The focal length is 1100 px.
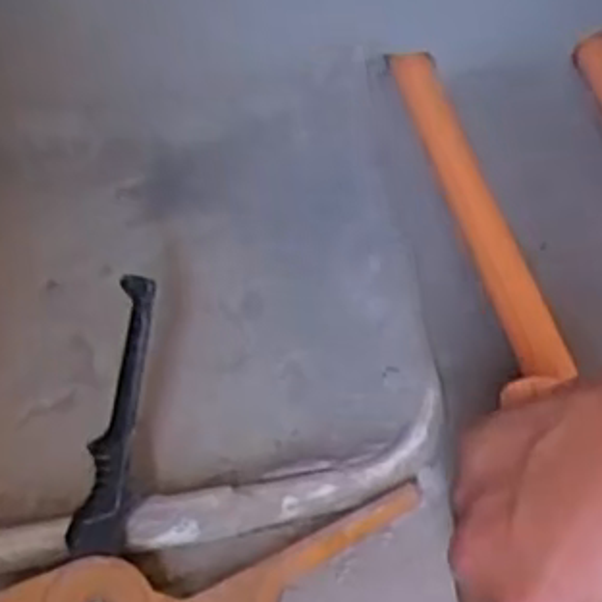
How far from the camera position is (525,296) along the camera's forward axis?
603 mm

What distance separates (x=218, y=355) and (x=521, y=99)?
0.924 ft

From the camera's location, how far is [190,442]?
550 mm

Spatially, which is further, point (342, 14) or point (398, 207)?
point (342, 14)

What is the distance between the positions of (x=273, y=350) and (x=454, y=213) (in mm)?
137

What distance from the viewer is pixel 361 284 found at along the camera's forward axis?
59.9cm

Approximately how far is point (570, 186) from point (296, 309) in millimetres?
190

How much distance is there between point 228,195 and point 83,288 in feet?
0.334

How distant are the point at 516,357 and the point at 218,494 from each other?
18.0cm

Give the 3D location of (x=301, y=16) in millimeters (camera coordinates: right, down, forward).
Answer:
(1, -183, 723)

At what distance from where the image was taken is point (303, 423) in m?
0.559

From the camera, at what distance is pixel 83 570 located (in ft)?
1.519

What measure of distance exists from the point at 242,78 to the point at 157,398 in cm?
22.9

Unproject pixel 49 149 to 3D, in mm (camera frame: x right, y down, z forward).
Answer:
(-151, -90, 668)

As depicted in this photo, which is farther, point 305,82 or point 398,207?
point 305,82

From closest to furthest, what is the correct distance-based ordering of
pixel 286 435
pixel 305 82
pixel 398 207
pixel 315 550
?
pixel 315 550 < pixel 286 435 < pixel 398 207 < pixel 305 82

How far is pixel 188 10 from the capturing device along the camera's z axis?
0.721 meters

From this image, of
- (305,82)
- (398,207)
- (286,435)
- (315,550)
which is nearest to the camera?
(315,550)

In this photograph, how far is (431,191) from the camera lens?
639 mm

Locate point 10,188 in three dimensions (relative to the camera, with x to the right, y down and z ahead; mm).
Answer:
(-168, -65, 644)

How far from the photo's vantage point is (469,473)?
1.232ft

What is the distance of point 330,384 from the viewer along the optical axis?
22.45 inches

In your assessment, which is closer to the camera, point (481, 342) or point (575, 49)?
point (481, 342)
